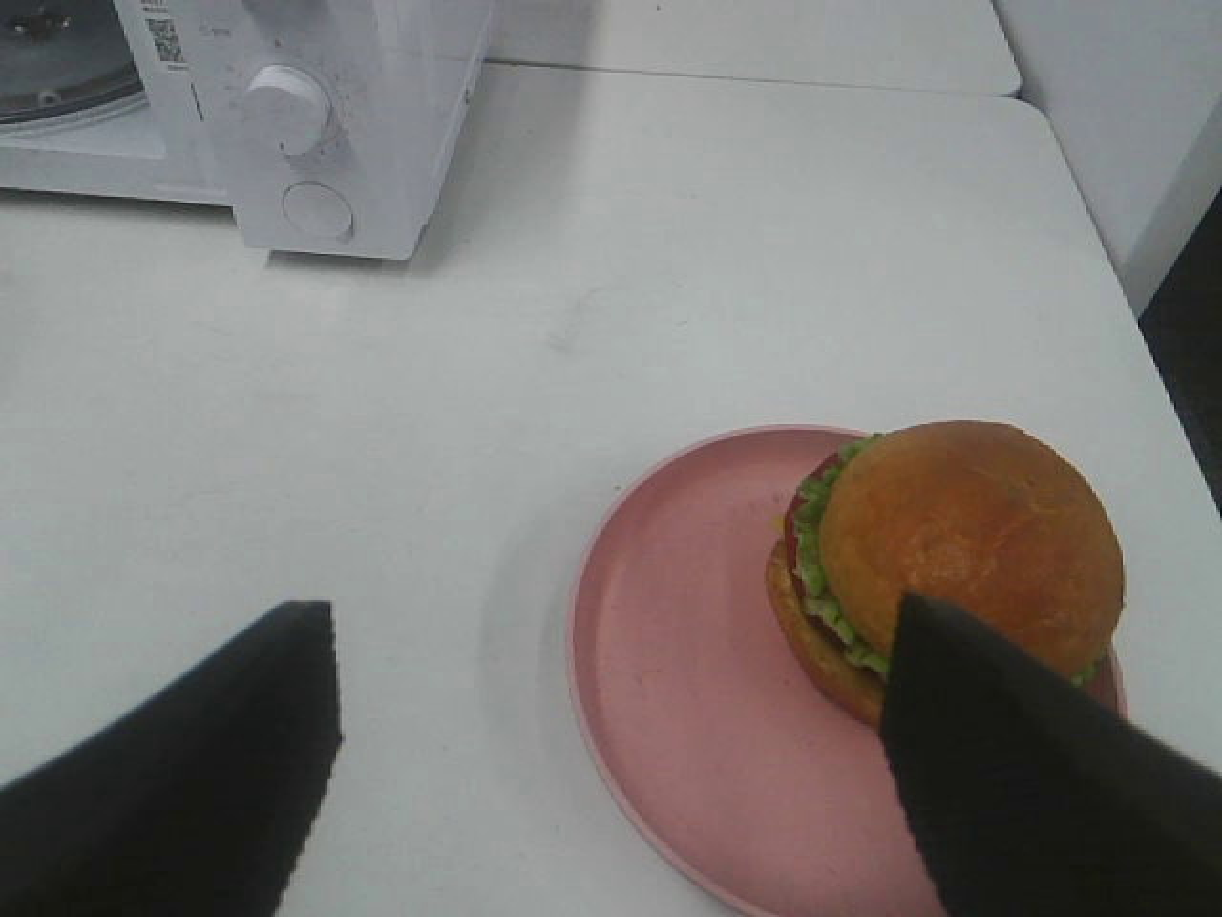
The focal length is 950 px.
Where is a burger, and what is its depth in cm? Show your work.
Location: (948, 551)
Endpoints: (771, 602), (1113, 530)
Size in the image = sqrt((1113 - 771)**2 + (602 - 530)**2) = 349 px
Physical size ~ 12.1 cm
Depth = focal length * physical size / size in the image = 950 * 12.1 / 349 = 32.9 cm
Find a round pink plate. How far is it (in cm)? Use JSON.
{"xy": [688, 669], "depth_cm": 37.9}
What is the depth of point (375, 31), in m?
0.424
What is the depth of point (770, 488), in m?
0.434
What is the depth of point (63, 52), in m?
0.567
